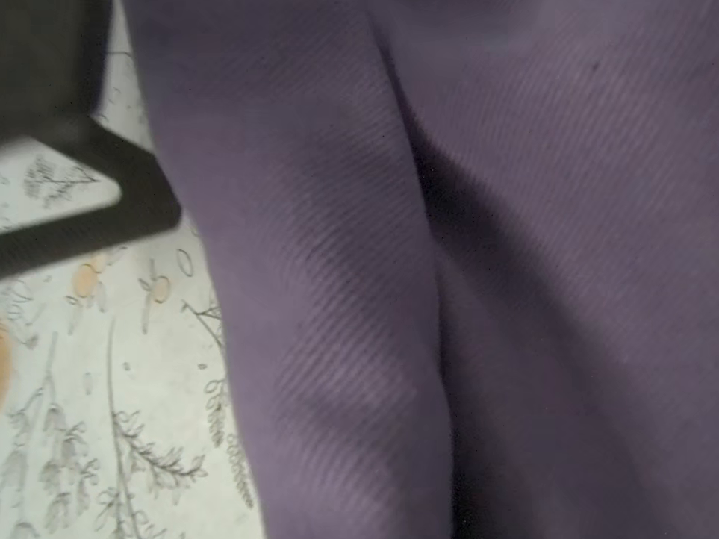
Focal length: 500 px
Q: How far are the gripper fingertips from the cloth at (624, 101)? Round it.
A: 8 cm
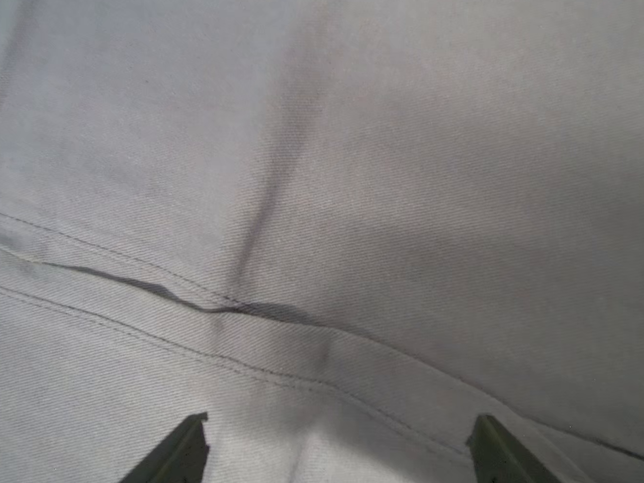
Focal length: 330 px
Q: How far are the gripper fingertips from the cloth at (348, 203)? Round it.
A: 9 cm
